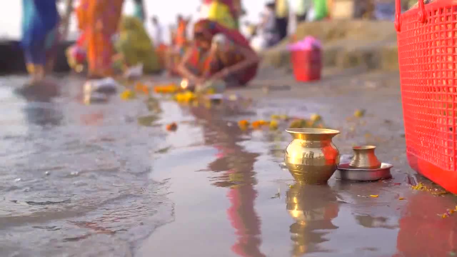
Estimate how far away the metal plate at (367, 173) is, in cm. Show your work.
Endpoints: (336, 174), (391, 174)
True size ≈ 26.0 cm
Size in the image = 391 - 336 = 55 px
Focal length ≈ 560 px
Depth = focal length × true size / size in the image = 560 × 26.0 / 55 = 264.7 cm
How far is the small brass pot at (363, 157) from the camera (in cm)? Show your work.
Endpoints: (349, 163), (381, 163)
True size ≈ 15.5 cm
Size in the image = 381 - 349 = 32 px
Depth = focal length × true size / size in the image = 560 × 15.5 / 32 = 271.2 cm
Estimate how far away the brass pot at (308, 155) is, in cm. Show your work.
Endpoints: (311, 128), (311, 184)
True size ≈ 25.5 cm
Size in the image = 184 - 128 = 56 px
Depth = focal length × true size / size in the image = 560 × 25.5 / 56 = 255.0 cm
